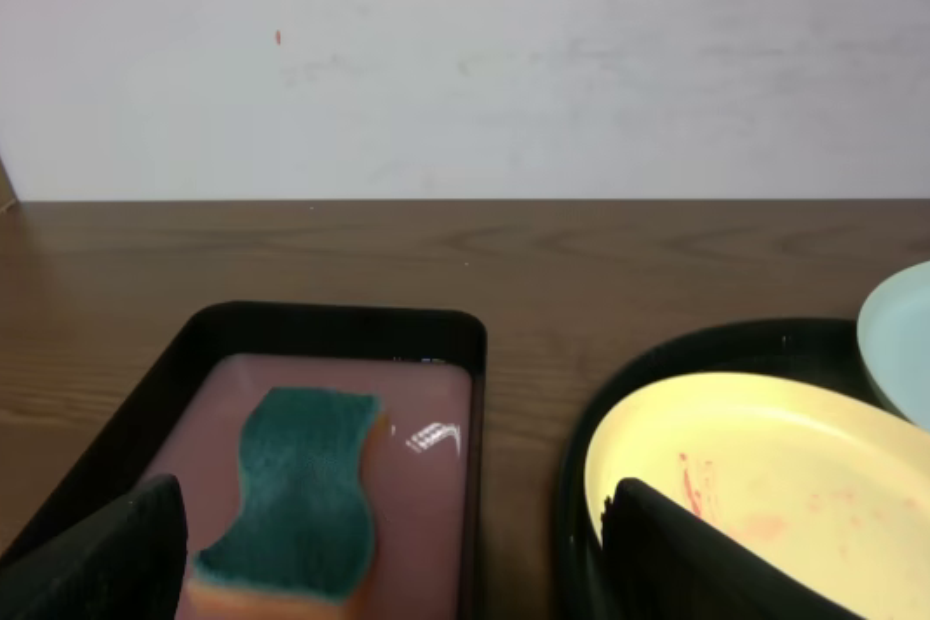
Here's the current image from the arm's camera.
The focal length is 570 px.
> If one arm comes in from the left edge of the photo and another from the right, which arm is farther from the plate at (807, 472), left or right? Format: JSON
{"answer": "left"}
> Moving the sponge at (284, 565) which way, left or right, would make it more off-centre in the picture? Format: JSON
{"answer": "left"}
